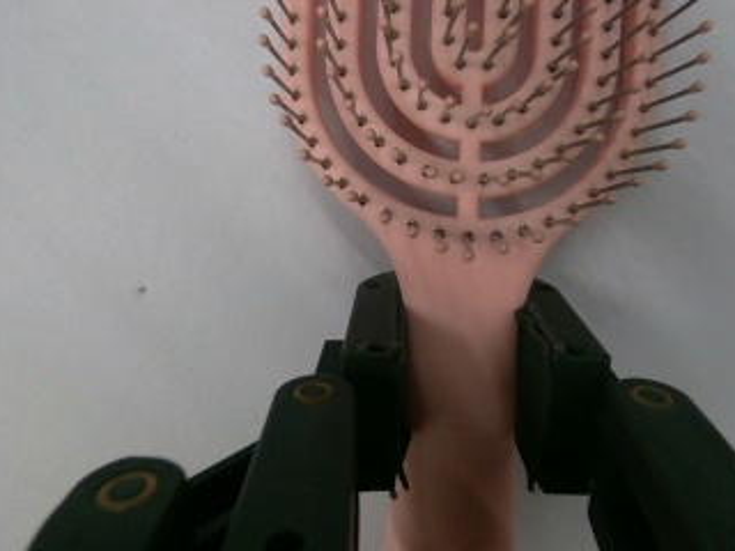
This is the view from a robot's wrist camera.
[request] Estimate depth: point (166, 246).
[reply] Approximately 11 cm
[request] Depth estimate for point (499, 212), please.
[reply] Approximately 7 cm
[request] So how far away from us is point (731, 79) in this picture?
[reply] Approximately 9 cm
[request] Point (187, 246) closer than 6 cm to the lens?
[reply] No
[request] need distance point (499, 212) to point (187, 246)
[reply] Approximately 7 cm
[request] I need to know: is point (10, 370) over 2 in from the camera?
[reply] Yes
